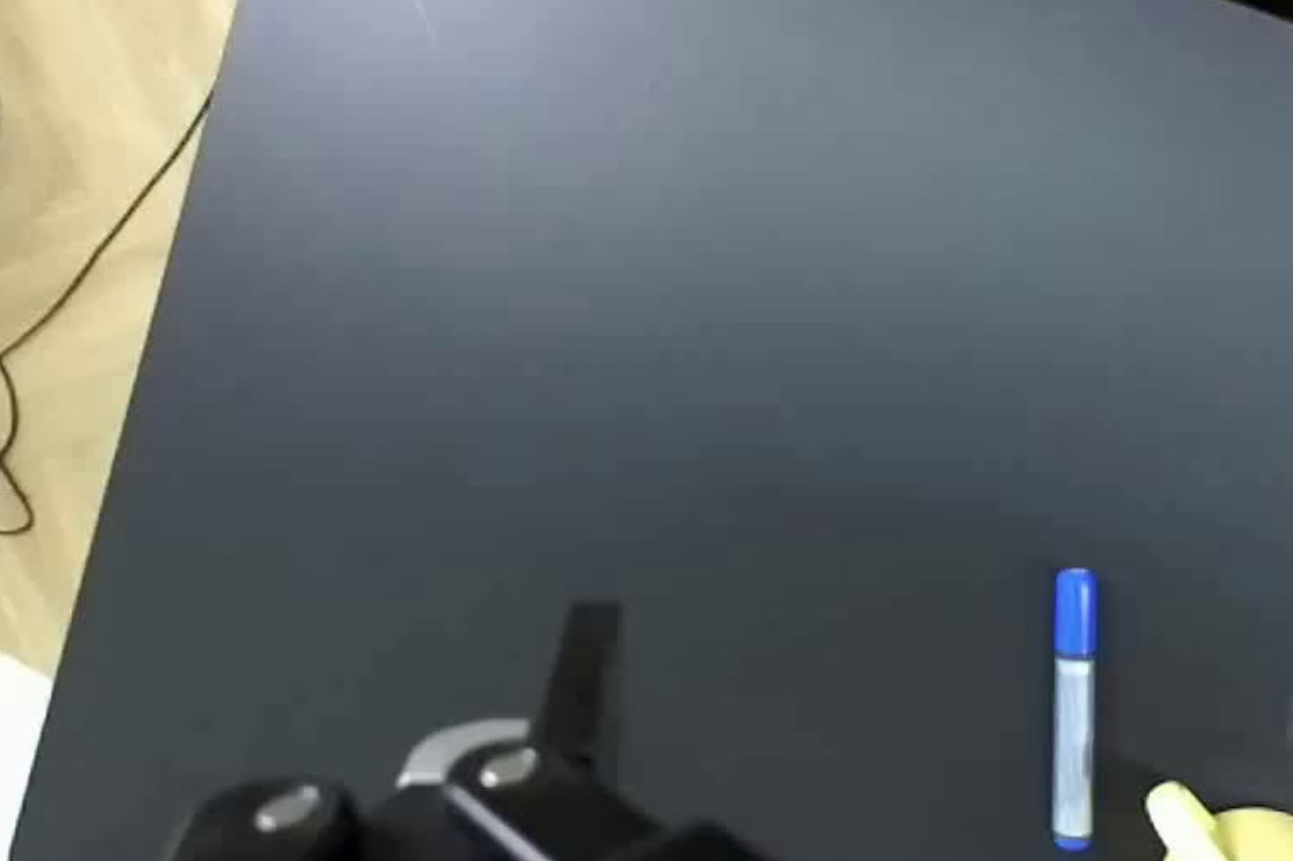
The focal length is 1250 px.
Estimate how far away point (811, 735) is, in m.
0.607
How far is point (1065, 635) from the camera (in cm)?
56.2
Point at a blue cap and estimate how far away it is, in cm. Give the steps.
Position in the image: (1072, 587)
Edge pixels: (1074, 568), (1074, 657)
Span in pixels = 657 - 568 = 89 px
True span: about 4.0 cm
Distance = focal length * true span / span in pixels = 1250 * 4.0 / 89 = 56.2 cm
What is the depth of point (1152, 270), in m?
0.539
